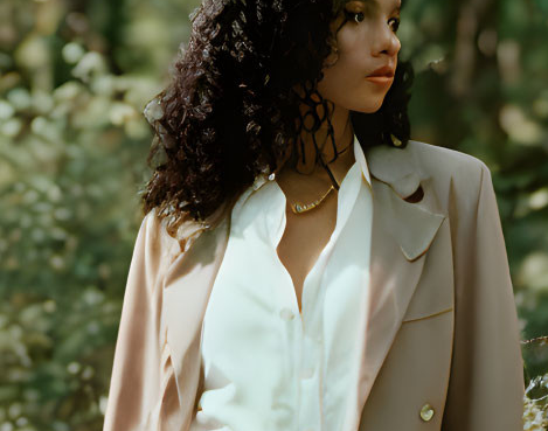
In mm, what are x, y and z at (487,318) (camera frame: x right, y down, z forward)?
(286, 138, 1655)

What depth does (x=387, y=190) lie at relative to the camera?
66.5 inches

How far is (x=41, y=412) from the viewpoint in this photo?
9.71ft

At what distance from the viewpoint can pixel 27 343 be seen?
117 inches

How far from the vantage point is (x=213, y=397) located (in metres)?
1.65

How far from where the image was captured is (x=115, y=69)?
122 inches

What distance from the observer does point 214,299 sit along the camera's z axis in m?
1.67

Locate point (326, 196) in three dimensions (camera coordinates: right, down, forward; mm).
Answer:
(73, -26, 1731)

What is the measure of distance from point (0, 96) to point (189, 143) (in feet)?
4.63

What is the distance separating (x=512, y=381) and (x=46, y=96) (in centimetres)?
175

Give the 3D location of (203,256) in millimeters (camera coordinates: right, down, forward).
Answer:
(-98, 57, 1720)

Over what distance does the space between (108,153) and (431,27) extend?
0.84 m

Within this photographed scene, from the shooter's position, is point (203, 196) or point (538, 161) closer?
point (203, 196)

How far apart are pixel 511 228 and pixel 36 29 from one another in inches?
50.0

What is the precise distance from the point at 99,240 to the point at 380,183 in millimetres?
1405

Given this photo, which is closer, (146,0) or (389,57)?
(389,57)

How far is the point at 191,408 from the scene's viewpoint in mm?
1670

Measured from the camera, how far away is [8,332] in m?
2.98

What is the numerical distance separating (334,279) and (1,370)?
1.57 m

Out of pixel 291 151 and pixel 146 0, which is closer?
pixel 291 151

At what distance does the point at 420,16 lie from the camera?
3.00 meters
